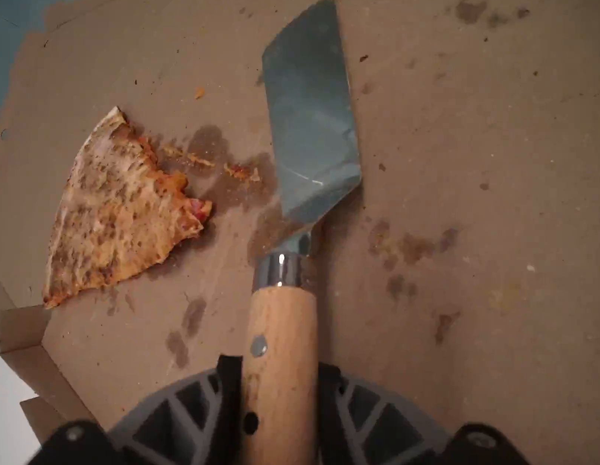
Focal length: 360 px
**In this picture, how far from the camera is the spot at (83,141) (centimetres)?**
36.0

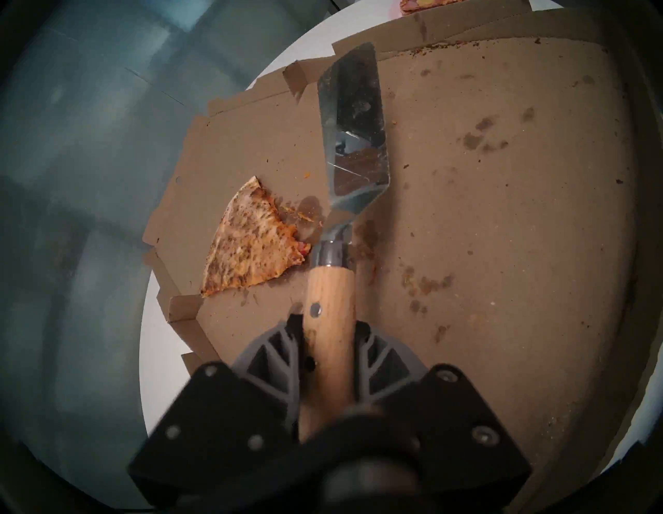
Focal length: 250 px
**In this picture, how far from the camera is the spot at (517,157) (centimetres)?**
15.0

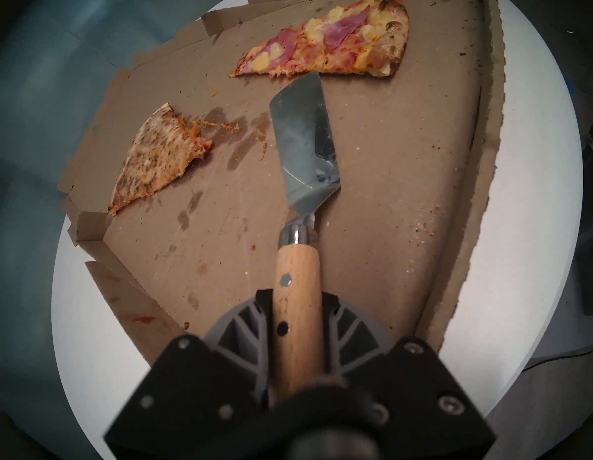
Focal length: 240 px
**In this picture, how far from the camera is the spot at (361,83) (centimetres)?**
17.9

